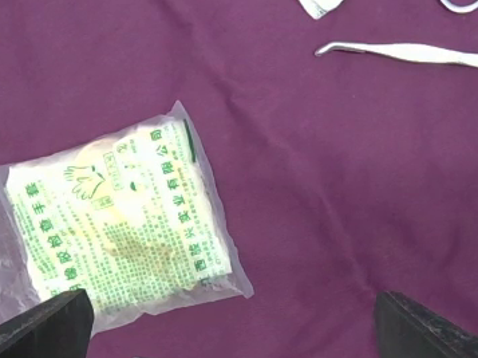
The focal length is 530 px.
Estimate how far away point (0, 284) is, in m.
0.241
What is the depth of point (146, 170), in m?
0.233
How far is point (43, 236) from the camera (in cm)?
23.6
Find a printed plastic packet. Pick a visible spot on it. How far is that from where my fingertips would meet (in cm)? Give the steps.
Where the fingertips would meet: pixel (230, 300), depth: about 14.9 cm
Printed plastic packet: pixel (115, 216), depth: about 23.4 cm
Forward = object depth - fingertip depth = 23.4 - 14.9 = 8.5 cm
Right of the fingertips: about -5.5 cm
Down from the fingertips: about -2.8 cm
Straight-line distance = sqrt(forward^2 + right^2 + down^2) = sqrt(8.5^2 + (-5.5)^2 + (-2.8)^2) = 10.5 cm
